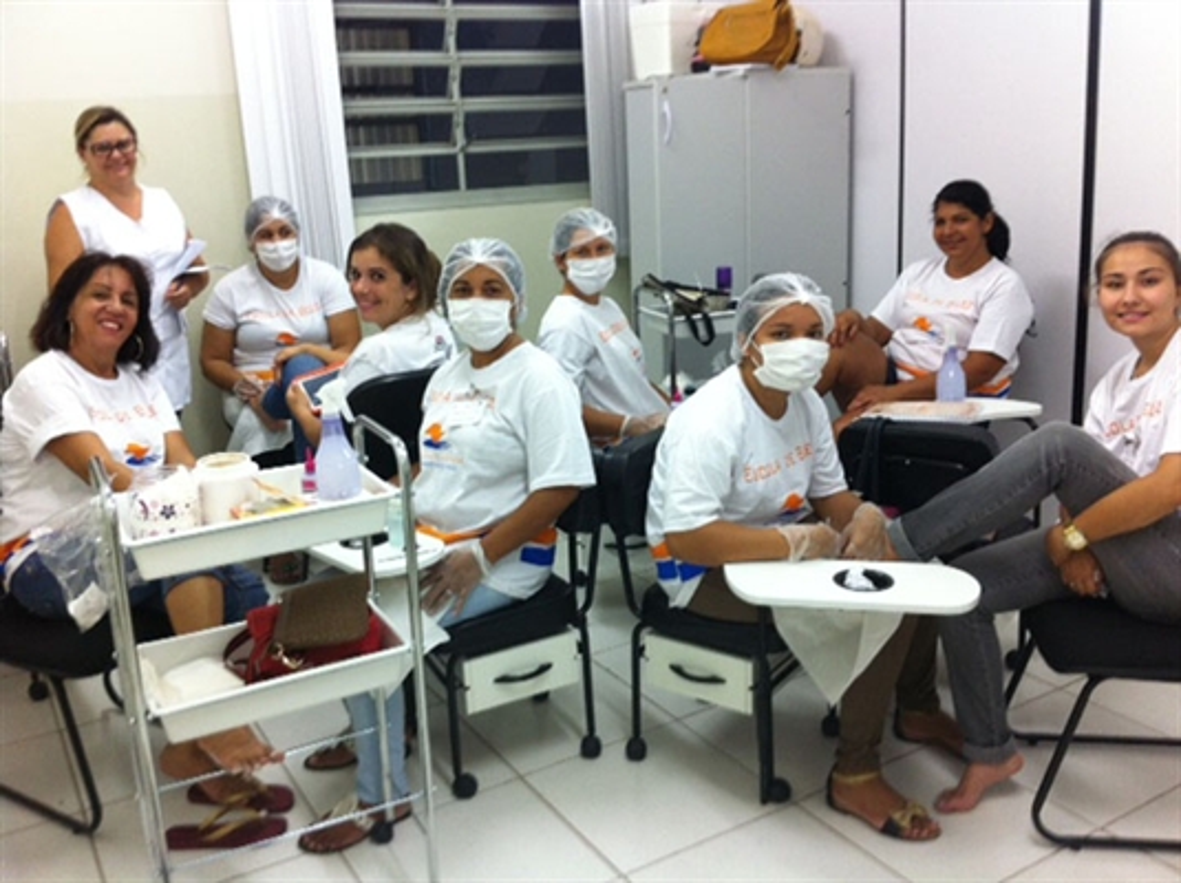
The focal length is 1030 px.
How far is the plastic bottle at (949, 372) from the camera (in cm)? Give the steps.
Edge pixels: (951, 343), (951, 401)
Real size ≈ 18.1 cm
Apparent size = 401 − 343 = 58 px
Depth = focal length × real size / apparent size = 1030 × 18.1 / 58 = 321.4 cm
